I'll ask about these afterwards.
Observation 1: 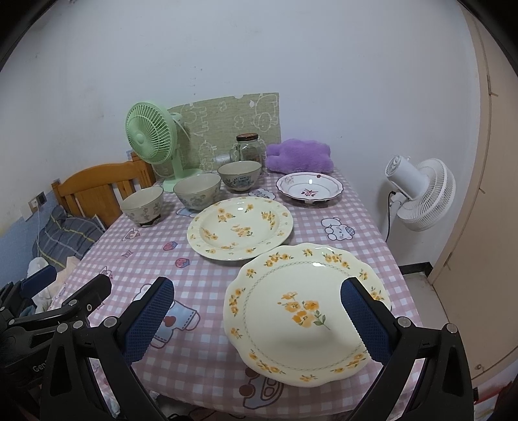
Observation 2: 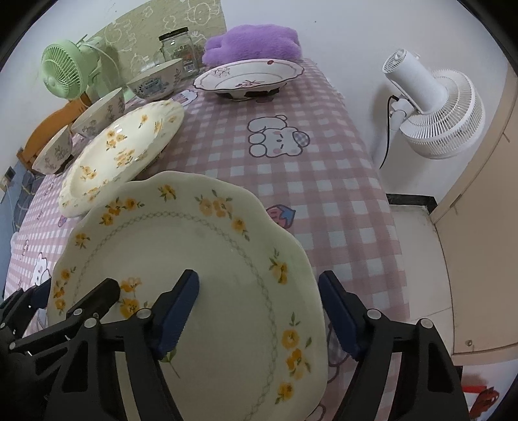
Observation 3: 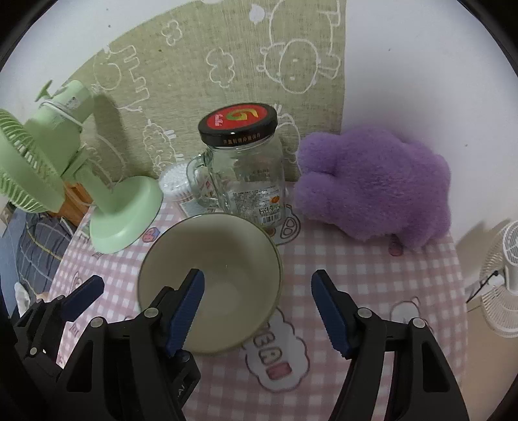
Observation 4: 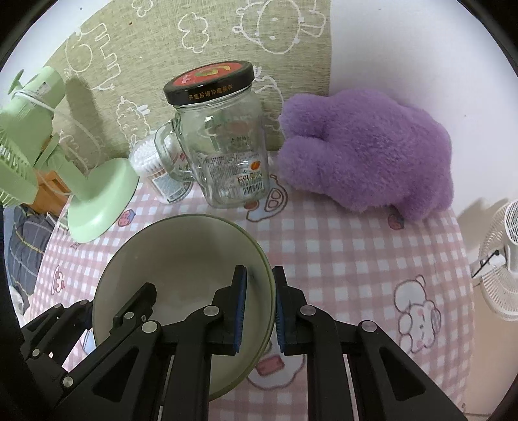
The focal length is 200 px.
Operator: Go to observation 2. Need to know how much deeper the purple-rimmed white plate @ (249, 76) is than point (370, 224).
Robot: Close to 163 mm.
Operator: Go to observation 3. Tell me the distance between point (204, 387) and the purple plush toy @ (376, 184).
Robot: The distance is about 274 mm.
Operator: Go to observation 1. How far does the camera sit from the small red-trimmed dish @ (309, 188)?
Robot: Around 542 mm.
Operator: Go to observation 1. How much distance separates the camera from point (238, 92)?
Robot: Approximately 591 mm.
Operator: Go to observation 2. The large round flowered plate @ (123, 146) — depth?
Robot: 228 mm, roughly.
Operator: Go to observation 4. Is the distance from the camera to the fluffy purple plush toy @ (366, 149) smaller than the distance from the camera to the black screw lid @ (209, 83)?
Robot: no
